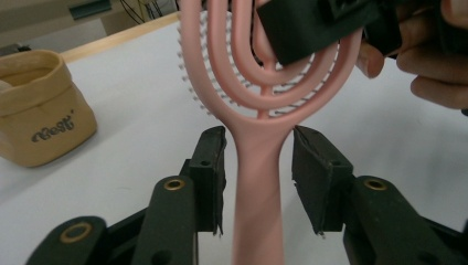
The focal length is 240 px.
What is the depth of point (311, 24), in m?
0.069
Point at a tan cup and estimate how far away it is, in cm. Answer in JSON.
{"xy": [48, 120], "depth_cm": 20.2}
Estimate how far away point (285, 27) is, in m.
0.071
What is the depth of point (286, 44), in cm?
7.3
